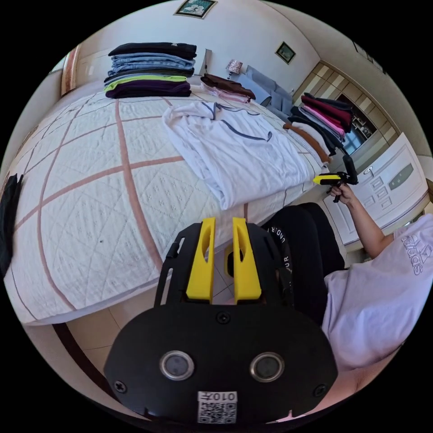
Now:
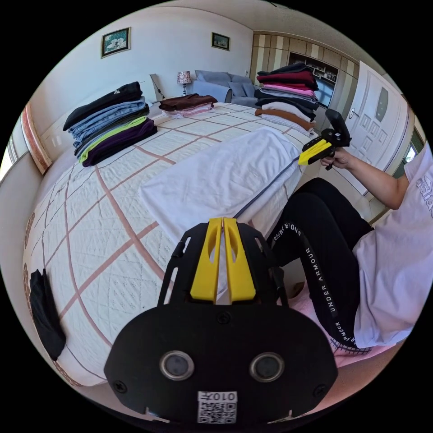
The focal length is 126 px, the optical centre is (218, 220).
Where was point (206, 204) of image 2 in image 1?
[212, 167]
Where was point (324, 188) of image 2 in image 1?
[318, 214]
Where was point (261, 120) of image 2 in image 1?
[286, 133]
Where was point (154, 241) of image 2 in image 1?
[145, 176]
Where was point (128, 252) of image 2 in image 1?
[113, 177]
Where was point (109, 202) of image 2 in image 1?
[116, 129]
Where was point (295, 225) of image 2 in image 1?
[281, 232]
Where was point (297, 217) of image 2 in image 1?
[286, 225]
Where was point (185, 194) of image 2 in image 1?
[196, 151]
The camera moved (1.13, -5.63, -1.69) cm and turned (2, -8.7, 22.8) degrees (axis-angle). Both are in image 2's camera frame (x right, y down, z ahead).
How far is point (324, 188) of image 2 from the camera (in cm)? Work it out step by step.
Match in image 1: (318, 214)
Lens distortion: too large to triangulate
Depth ≈ 36.6 cm
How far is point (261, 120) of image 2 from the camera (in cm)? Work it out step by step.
Match in image 1: (286, 133)
Lens distortion: too large to triangulate
Depth ≈ 61.6 cm
